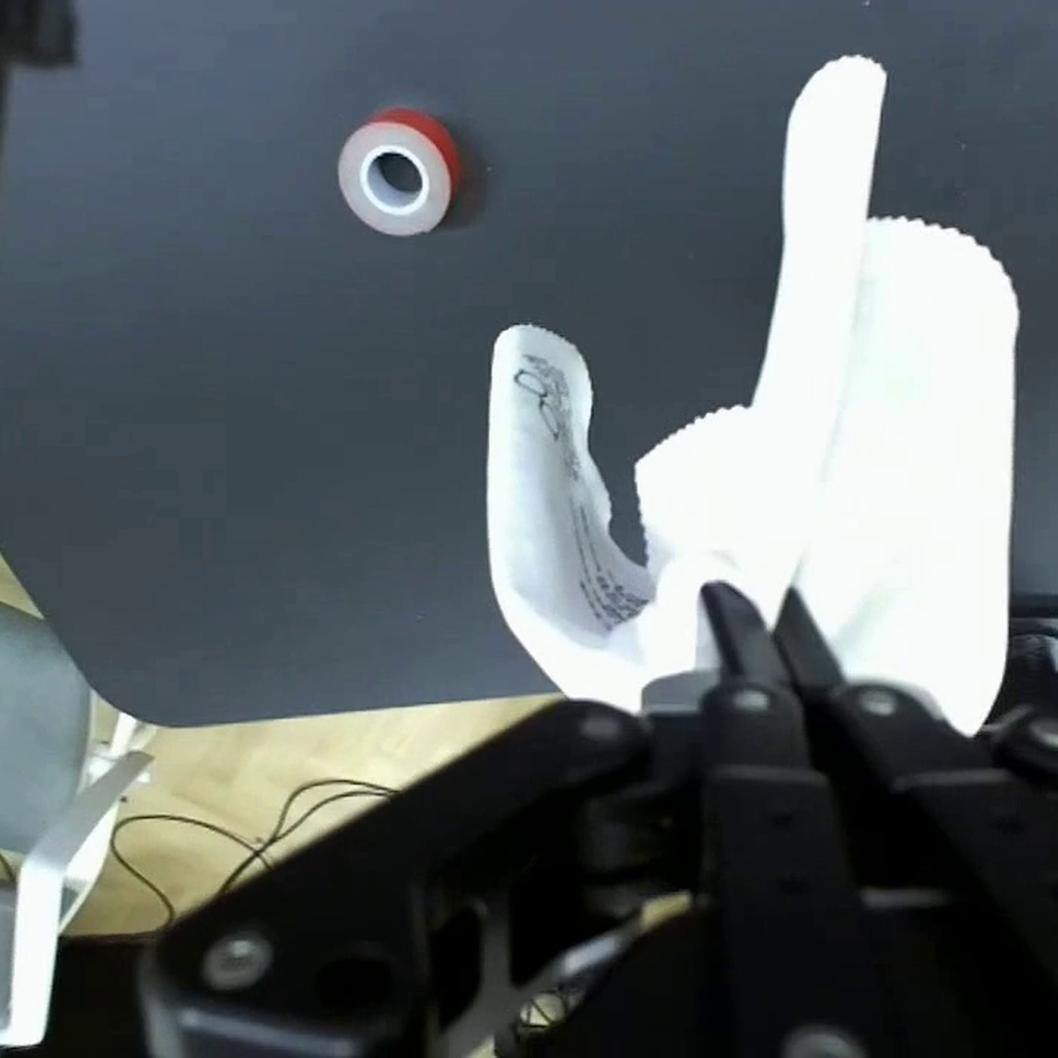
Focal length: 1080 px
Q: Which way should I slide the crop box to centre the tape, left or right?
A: Left.
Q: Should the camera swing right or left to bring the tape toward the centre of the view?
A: Left.
